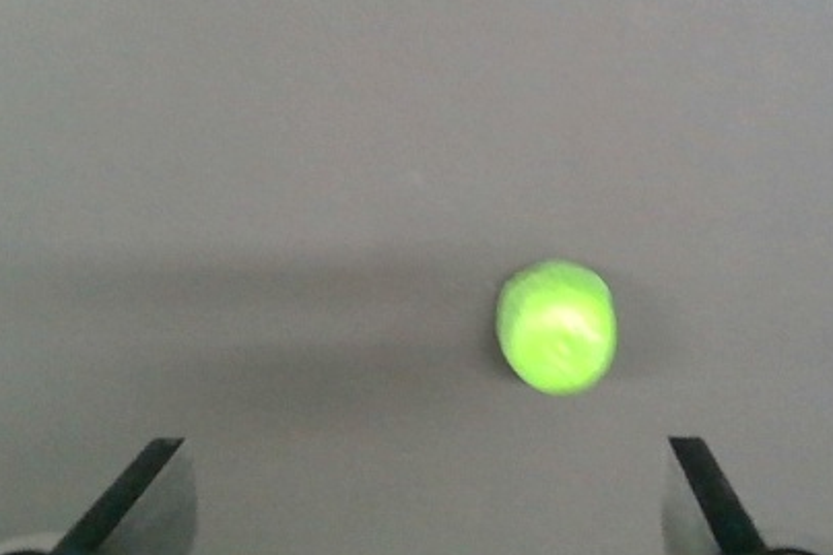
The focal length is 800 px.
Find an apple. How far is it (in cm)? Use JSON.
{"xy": [555, 327], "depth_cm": 46.4}
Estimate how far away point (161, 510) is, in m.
0.14
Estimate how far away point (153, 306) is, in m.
0.53
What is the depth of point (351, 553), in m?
0.57
